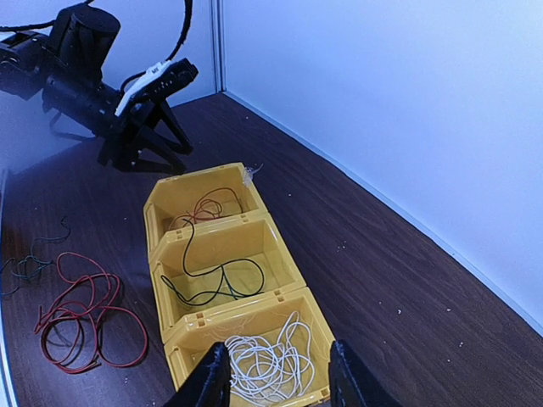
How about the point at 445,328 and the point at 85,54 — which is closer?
the point at 85,54

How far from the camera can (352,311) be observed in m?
0.368

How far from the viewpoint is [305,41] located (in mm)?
547

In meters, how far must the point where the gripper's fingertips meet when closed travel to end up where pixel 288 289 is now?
0.218

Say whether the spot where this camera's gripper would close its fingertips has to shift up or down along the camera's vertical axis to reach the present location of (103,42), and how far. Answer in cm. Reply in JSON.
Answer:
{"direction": "up", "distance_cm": 21.5}

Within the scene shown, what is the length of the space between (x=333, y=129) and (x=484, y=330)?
1.605 ft

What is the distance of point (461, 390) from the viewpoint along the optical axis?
0.891ft

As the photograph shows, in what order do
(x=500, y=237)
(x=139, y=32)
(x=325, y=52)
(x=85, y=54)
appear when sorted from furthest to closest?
(x=139, y=32) → (x=325, y=52) → (x=500, y=237) → (x=85, y=54)

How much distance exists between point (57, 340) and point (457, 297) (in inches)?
23.97

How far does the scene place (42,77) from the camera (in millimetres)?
225

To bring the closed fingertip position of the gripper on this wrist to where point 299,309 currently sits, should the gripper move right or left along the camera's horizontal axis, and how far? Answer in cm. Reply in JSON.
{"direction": "right", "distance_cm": 2.6}

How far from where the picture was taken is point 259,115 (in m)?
0.765

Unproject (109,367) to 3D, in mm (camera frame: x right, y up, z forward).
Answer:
(-215, -214, 285)

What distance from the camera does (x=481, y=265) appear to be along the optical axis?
422mm

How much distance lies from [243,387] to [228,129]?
57.3 centimetres

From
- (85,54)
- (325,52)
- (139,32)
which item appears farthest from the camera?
(139,32)

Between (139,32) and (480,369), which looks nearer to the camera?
(480,369)

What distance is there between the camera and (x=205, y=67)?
0.837 meters

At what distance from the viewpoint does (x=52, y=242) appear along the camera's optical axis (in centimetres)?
41.3

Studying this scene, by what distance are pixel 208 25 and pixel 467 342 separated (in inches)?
38.89

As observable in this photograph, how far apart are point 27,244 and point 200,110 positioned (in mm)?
560

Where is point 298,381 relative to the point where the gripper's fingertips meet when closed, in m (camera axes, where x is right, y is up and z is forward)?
(0.025, -0.155, 0.199)

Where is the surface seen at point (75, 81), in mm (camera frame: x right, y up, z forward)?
(-219, 131, 244)

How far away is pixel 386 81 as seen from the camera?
447mm

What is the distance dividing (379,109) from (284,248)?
1.048 ft

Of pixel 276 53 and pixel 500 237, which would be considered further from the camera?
pixel 276 53

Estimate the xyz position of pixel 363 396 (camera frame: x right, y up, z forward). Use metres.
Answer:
(0.022, -0.049, 0.059)
